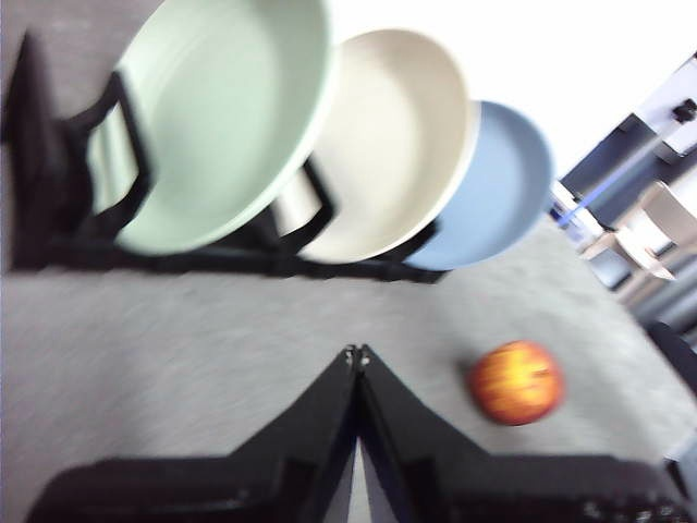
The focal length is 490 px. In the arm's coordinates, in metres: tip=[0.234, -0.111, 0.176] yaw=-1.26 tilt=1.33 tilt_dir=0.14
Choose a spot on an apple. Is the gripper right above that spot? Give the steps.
Apple: pixel (516, 381)
Spot straight below the gripper: below the image
Gap right in the image ≈ 0.244 m
Gap up in the image ≈ 0.185 m
Image right, in the arm's axes = (cos(yaw), sin(yaw)) = (cos(-1.26), sin(-1.26)) = (0.306, -0.952)
Image up, in the arm's axes = (-sin(yaw), cos(yaw)) = (0.952, 0.306)
Move = gap right · image right + gap up · image up = 0.244 · (0.306, -0.952) + 0.185 · (0.952, 0.306) = (0.251, -0.176) m
Goal = tip + move = (0.234, -0.111) + (0.251, -0.176) = (0.485, -0.287) m
Length of the move = √(0.251² + (-0.176)²) = 0.307 m
Lined up (within 0.02 m)? 0.307 ≥ 0.02, so no
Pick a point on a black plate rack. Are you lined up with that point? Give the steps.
Black plate rack: pixel (59, 231)
Spot straight below the gripper: below the image
Gap right in the image ≈ -0.110 m
Gap up in the image ≈ 0.151 m
Image right, in the arm's axes = (cos(yaw), sin(yaw)) = (cos(-1.26), sin(-1.26)) = (0.306, -0.952)
Image up, in the arm's axes = (-sin(yaw), cos(yaw)) = (0.952, 0.306)
Move = gap right · image right + gap up · image up = -0.110 · (0.306, -0.952) + 0.151 · (0.952, 0.306) = (0.110, 0.151) m
Goal = tip + move = (0.234, -0.111) + (0.110, 0.151) = (0.344, 0.040) m
Length of the move = √(0.110² + 0.151²) = 0.187 m
Lined up (within 0.02 m)? 0.187 ≥ 0.02, so no
